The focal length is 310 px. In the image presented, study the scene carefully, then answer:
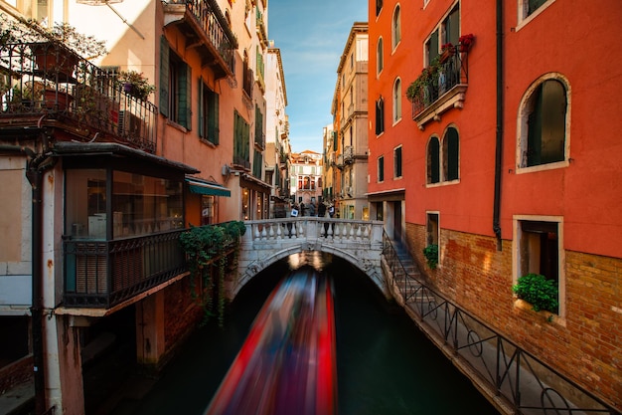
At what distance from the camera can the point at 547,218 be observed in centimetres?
509

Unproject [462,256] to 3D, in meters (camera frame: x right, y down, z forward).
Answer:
(3.84, 1.23, 7.89)

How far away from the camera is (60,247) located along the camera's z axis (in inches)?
180

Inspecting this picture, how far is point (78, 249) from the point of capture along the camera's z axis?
4.60m

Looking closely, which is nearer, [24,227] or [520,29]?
[24,227]

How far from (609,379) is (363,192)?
55.0ft

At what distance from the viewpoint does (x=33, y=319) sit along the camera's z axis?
4.48 meters

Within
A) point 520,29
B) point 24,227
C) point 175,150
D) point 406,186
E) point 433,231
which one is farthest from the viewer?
point 406,186

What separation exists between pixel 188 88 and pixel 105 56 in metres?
1.99

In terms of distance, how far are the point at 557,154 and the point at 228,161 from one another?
10190 mm

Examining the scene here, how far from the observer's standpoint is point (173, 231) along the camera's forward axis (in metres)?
6.46

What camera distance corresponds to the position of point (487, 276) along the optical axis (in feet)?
22.3

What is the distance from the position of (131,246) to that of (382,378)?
7055 mm

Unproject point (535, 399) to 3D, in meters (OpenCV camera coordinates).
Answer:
(3.46, 2.97, 4.81)

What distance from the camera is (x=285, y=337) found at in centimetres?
852

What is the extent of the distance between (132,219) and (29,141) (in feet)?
6.33

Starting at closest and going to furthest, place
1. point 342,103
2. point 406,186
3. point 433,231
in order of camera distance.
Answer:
point 433,231 < point 406,186 < point 342,103

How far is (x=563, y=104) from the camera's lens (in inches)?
192

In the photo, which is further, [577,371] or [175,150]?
[175,150]

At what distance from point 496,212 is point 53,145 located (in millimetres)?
7710

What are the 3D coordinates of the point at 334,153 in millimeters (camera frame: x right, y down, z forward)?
(2264, -5202, 30172)

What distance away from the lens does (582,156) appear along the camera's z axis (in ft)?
14.6
